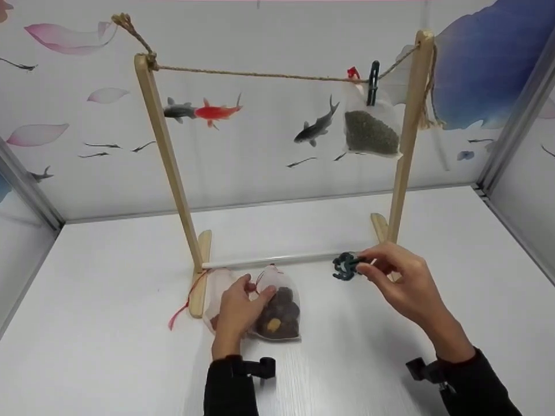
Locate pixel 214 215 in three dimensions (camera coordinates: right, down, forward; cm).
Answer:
(-17.1, 1.9, 82.8)

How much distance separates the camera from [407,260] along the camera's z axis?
1.382ft

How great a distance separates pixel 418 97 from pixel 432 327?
12.13 inches

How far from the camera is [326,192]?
848mm

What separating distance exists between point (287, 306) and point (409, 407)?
9.88 inches

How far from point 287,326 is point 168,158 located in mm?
362

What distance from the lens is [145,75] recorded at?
0.352 meters

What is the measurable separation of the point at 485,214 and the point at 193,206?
29.59 inches

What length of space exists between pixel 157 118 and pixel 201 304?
38.6 centimetres

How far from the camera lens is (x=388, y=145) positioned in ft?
1.423

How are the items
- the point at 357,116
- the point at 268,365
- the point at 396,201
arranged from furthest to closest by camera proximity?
the point at 396,201 → the point at 268,365 → the point at 357,116

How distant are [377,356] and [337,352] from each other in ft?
0.227

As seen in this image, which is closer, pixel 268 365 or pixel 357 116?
pixel 357 116

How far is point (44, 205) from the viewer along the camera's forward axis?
79.6 centimetres

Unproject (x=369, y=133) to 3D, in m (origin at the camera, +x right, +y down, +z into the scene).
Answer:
(0.131, -0.107, 0.442)

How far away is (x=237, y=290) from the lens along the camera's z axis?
0.570 m

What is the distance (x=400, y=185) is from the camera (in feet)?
1.758

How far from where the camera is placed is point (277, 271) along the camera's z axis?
63.9cm

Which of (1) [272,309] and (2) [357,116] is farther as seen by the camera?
(1) [272,309]

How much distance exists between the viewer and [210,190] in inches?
32.68

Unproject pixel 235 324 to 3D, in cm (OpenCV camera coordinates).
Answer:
(-7.0, 19.3, 50.8)

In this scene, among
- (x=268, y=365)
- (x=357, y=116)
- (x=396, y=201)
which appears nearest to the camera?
(x=357, y=116)

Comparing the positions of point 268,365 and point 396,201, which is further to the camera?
point 396,201
